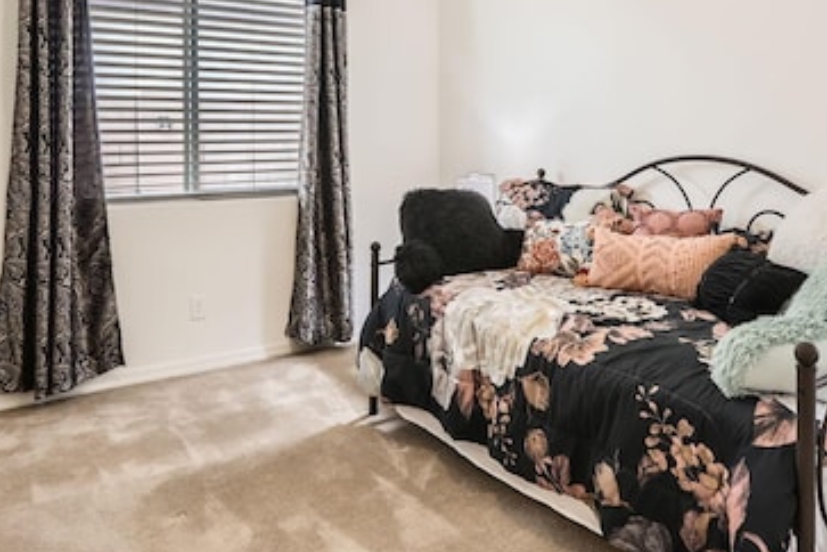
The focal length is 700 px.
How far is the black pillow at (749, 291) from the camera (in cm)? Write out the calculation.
Edge pixels: (707, 269), (783, 307)
True size: about 26.1 cm
Apparent size = sqrt((783 - 707)^2 + (307 - 269)^2) = 85 px
Depth = focal length * true size / apparent size = 700 * 26.1 / 85 = 214.9 cm
